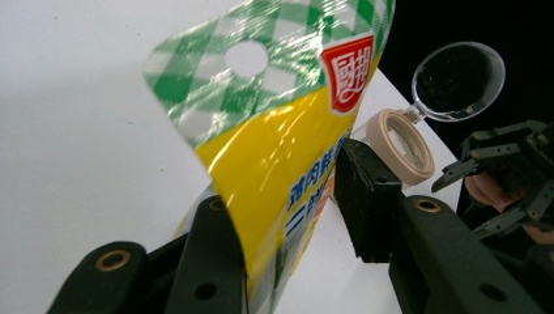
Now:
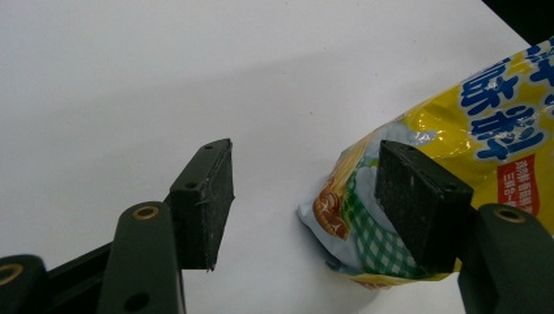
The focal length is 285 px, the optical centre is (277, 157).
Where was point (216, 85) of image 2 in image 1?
[24, 149]
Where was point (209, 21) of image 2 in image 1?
[19, 58]
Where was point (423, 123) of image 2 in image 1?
moved
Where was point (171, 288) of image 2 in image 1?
on the gripper
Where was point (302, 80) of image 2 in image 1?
[152, 129]
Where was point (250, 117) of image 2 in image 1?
[75, 186]
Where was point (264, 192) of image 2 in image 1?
hidden
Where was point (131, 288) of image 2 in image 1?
on the gripper
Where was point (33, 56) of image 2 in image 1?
out of view
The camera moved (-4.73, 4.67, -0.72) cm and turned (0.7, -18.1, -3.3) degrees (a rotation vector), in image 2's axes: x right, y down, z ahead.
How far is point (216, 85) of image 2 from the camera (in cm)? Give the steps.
Same point in image 1: (24, 149)
Lens distortion: small
With the camera's turn undone = (24, 149) rotated by (-0.7, 18.1, 3.3) degrees = (154, 144)
Shift in x = 154 - 216 = -62 px
Pixels from centre = 154 - 277 = -123 px
Depth = (focal length * move right - pixels from centre * move ahead) / shift = (285 * (-4.73) - (-123) * (-0.72)) / (-62) = (-1348.05 - 88.56) / (-62) = -1436.61 / (-62) = 23.2 cm
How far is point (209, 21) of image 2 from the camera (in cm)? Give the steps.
Same point in image 1: (19, 58)
Lens distortion: small
With the camera's turn undone = (19, 58) rotated by (-0.7, 18.1, 3.3) degrees = (155, 70)
Shift in x = 155 - 209 = -54 px
Pixels from centre = 155 - 277 = -122 px
Depth = (focal length * move right - pixels from centre * move ahead) / shift = (285 * (-4.73) - (-122) * (-0.72)) / (-54) = (-1348.05 - 87.84) / (-54) = -1435.89 / (-54) = 26.6 cm
